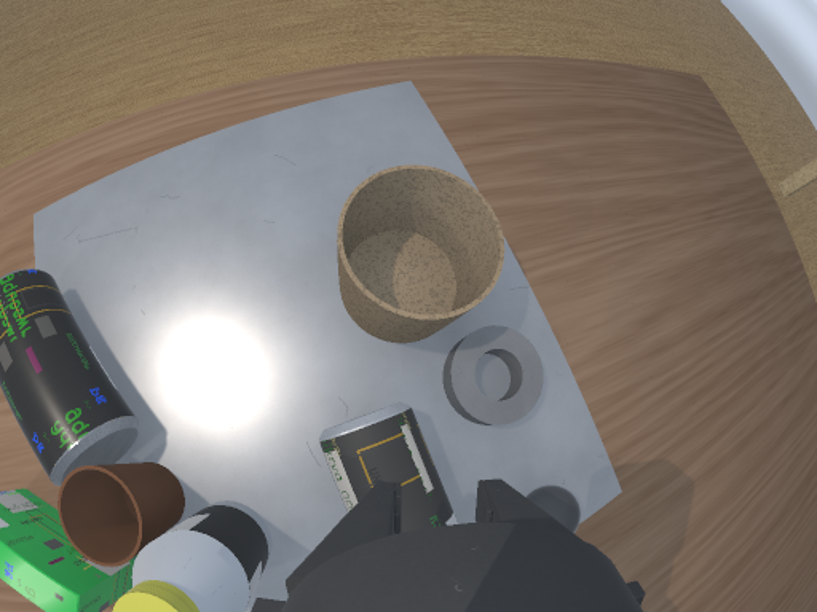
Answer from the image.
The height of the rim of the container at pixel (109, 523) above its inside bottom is 6.8 centimeters.
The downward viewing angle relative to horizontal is 71°.
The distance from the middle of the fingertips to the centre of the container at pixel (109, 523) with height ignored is 15.1 centimeters.
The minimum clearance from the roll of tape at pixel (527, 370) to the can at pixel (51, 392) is 18.4 centimeters.
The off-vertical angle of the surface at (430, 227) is 3°.
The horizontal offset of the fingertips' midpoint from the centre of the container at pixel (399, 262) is 11.6 centimeters.
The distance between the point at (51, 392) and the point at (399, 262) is 22.2 centimeters.
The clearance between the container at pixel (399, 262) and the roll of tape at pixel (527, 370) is 1.3 centimeters.
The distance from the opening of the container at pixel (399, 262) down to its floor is 6.9 centimeters.
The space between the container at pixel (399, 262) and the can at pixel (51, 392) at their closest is 14.0 centimeters.
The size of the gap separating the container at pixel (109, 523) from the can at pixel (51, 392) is 0.6 centimeters.
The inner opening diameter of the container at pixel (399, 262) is 8.0 centimeters.
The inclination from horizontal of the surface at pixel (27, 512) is 90°.
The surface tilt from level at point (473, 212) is 88°.
